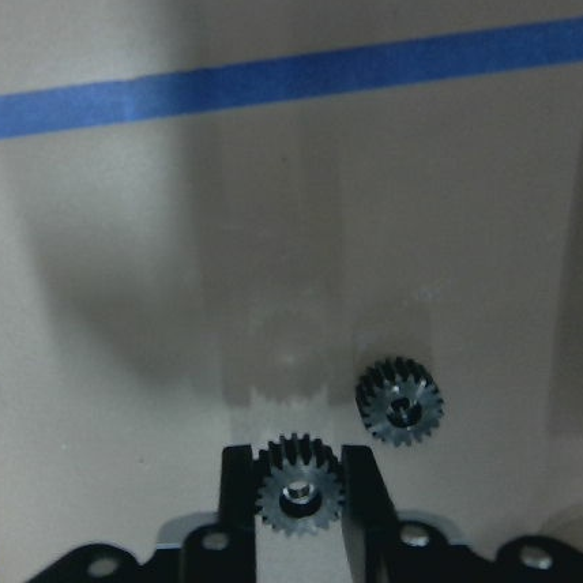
Q: hmm, the bearing gear at (399, 402)... left of my hand or right?
A: right
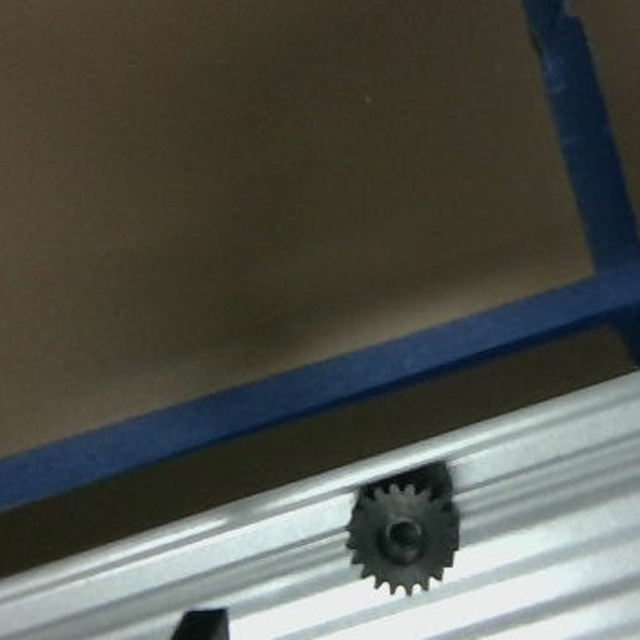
Q: hmm, the bearing gear... left of my hand or right?
A: left
